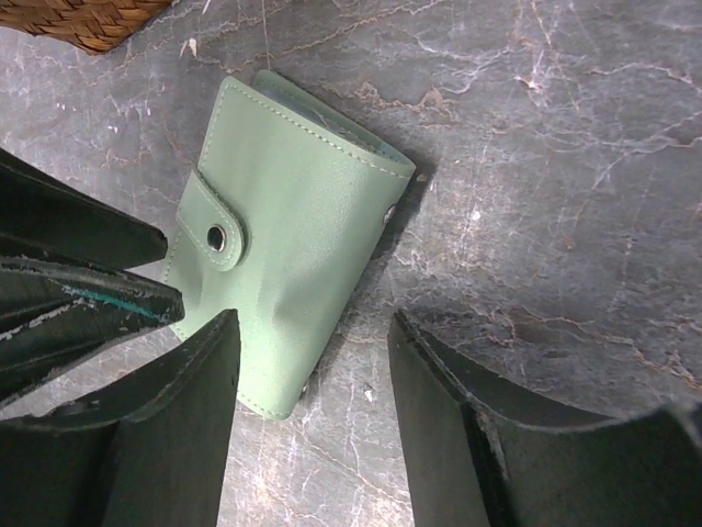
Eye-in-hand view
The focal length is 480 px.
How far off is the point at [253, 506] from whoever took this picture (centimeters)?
20.6 cm
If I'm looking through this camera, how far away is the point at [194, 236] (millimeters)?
178 mm
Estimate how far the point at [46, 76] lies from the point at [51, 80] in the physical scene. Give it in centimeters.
0.7 cm
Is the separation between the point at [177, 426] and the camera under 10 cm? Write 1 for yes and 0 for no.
1
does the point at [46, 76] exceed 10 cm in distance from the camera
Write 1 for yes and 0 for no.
1
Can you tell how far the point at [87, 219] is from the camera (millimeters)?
179 mm
